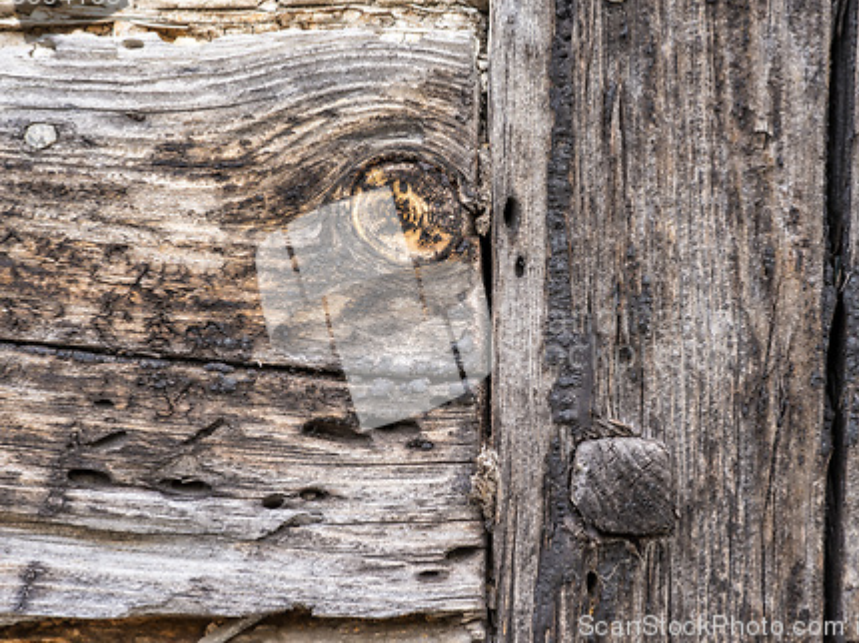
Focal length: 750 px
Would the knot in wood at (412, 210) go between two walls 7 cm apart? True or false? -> True.
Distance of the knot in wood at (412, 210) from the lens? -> 26.2 cm.
